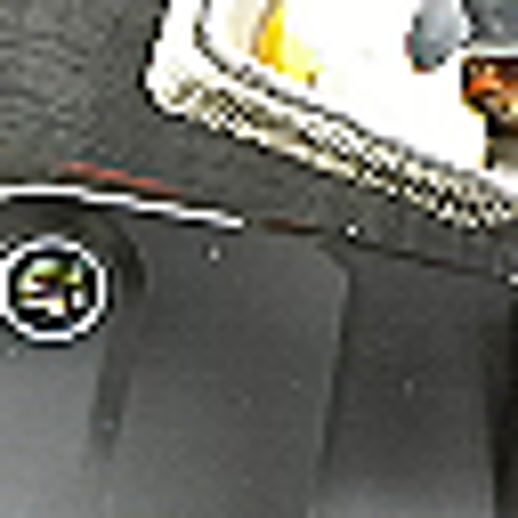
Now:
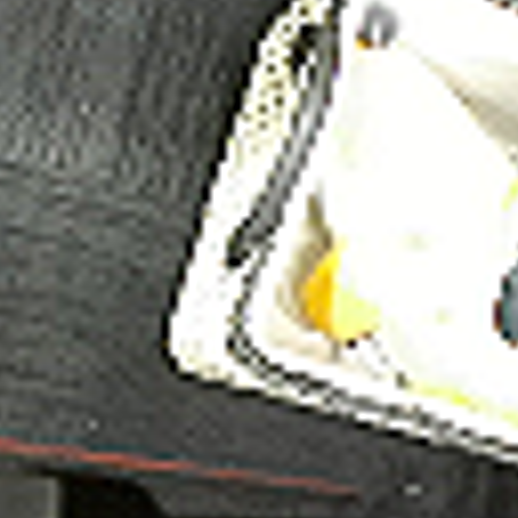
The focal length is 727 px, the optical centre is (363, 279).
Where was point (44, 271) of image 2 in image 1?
[45, 15]
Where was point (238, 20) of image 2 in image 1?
out of view
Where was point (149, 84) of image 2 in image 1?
out of view
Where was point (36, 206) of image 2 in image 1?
out of view
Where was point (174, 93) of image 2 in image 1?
out of view
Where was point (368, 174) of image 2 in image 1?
out of view
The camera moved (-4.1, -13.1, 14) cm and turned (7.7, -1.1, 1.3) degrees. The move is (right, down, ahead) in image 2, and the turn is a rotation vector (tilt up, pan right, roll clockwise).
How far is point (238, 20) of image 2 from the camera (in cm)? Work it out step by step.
Same point in image 1: out of view, so can't triangulate
Estimated depth ~ 58.3 cm
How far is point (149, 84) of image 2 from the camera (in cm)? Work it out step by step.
Same point in image 1: out of view, so can't triangulate
Estimated depth ~ 54.9 cm
